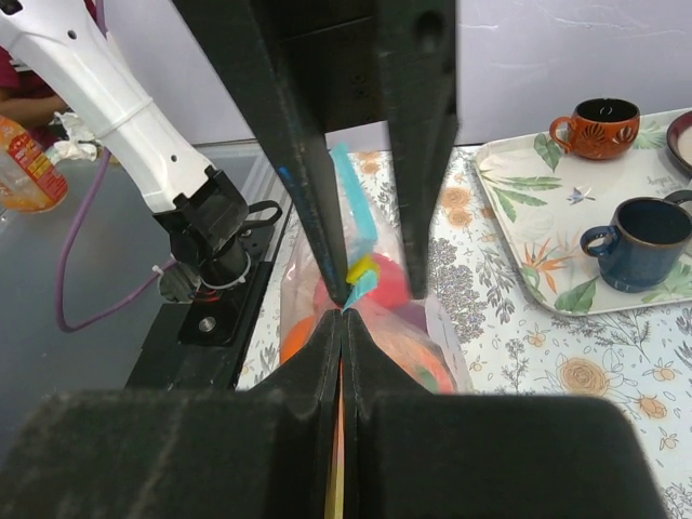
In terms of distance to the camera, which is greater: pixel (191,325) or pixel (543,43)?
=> Pixel (543,43)
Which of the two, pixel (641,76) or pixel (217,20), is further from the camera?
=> Pixel (641,76)
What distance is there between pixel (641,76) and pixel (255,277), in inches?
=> 23.7 inches
